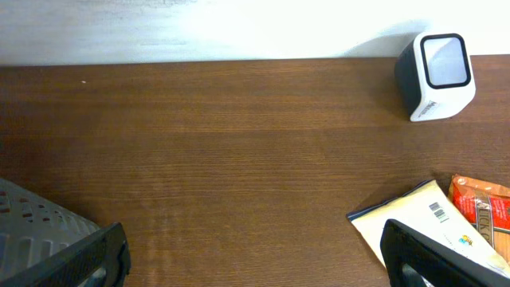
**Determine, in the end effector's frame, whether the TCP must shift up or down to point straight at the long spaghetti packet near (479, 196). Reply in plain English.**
Go down.

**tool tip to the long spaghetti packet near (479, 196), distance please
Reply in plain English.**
roughly 41.6 cm

